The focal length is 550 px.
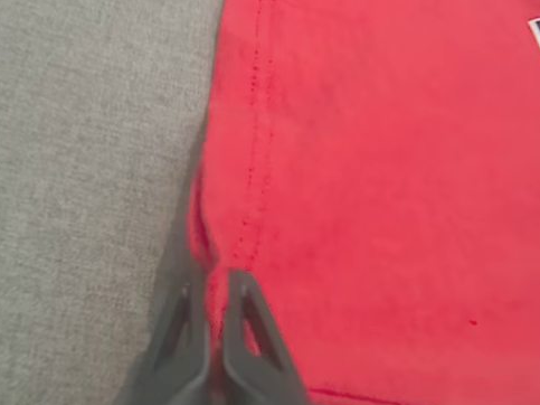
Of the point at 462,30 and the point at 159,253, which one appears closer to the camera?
the point at 159,253

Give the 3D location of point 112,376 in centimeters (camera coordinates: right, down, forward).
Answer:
(-3.4, 3.7, 11.4)

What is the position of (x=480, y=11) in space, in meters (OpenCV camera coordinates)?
(0.092, -0.084, 0.250)

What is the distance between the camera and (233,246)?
0.128 metres

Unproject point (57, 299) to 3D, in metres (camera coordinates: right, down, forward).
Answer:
(-0.047, 0.022, 0.118)

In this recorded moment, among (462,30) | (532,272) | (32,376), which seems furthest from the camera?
(462,30)

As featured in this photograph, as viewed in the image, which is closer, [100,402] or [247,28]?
[100,402]

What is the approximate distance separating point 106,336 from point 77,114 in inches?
2.46

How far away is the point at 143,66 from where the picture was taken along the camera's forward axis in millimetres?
165

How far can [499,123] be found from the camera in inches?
7.84

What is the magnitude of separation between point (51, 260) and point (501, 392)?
0.110 m

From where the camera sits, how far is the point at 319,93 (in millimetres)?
176

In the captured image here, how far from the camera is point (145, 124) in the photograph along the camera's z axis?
0.498 ft

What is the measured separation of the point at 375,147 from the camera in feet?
0.557

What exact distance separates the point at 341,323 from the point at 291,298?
0.044 feet

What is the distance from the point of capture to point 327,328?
12.9 centimetres

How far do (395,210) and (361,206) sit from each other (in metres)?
0.011

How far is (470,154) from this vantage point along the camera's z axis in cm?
18.4

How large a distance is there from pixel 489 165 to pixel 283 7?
89 millimetres

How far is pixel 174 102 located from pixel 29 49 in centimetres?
4.4

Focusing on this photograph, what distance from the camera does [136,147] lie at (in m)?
0.147

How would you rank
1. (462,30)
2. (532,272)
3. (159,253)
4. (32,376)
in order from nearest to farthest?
(32,376), (159,253), (532,272), (462,30)

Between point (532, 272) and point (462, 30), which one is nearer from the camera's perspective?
point (532, 272)
